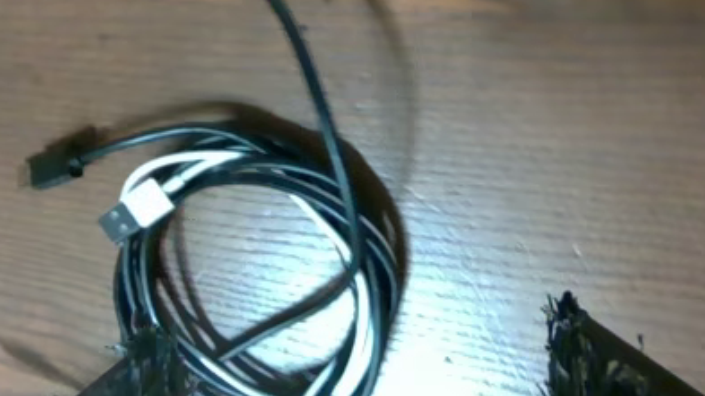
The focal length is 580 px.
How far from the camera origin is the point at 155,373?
86mm

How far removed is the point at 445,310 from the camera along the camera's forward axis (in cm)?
22.3

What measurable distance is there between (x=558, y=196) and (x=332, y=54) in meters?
0.095

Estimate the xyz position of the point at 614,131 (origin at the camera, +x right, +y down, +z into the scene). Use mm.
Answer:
(88, -22, 194)

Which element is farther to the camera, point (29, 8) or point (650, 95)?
point (29, 8)

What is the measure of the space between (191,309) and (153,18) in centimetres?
12.1

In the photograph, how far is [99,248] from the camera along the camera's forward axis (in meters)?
0.256

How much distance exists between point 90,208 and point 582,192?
0.200 meters

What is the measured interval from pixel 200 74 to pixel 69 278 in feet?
0.377

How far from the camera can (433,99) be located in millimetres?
206

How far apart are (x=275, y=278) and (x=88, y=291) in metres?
0.091

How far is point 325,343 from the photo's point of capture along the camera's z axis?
0.238 m

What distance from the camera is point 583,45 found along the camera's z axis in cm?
19.0

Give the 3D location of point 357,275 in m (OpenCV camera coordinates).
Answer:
(0.002, 0.028, 0.213)

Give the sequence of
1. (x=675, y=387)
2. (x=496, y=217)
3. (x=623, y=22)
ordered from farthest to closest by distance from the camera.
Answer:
(x=496, y=217), (x=623, y=22), (x=675, y=387)

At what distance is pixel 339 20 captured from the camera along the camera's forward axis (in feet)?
0.684

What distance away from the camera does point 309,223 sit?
0.752ft

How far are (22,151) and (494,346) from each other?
21.6 centimetres

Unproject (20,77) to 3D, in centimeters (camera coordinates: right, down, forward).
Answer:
(-14.4, -5.2, 24.8)

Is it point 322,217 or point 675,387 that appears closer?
point 675,387

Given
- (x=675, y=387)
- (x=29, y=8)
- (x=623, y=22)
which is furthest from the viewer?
(x=29, y=8)

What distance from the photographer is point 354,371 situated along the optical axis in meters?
0.225
